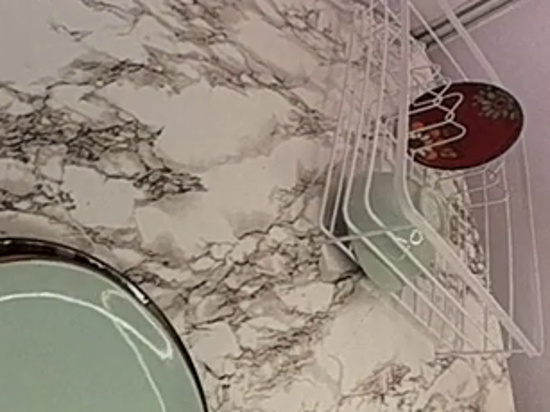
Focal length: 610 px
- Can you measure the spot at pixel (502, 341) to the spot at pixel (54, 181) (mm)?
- about 697 mm
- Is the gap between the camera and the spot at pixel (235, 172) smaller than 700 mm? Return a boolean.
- true
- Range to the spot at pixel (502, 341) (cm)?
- about 82.8 cm
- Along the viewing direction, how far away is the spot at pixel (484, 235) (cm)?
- about 89.3 cm
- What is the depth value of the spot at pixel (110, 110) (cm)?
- about 41.0 cm
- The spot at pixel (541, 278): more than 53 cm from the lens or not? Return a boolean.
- true
